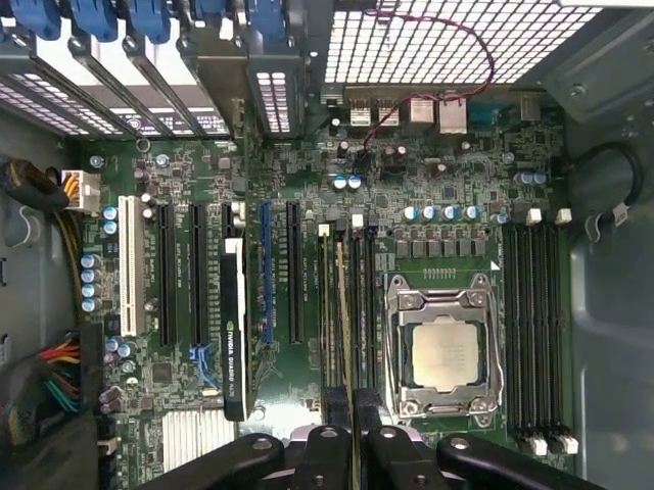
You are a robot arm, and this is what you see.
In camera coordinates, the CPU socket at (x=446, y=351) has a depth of 262 mm.
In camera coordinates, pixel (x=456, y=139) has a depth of 254 mm.
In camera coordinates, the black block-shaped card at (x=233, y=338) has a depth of 193 mm.
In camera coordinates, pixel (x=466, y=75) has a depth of 223 mm.
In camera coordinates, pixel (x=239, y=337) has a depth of 193 mm.
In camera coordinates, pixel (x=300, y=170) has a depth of 267 mm.
